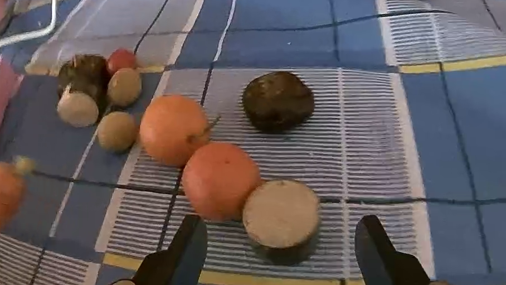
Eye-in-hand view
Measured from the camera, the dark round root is 0.198 m away.
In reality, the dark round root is 0.041 m wide.
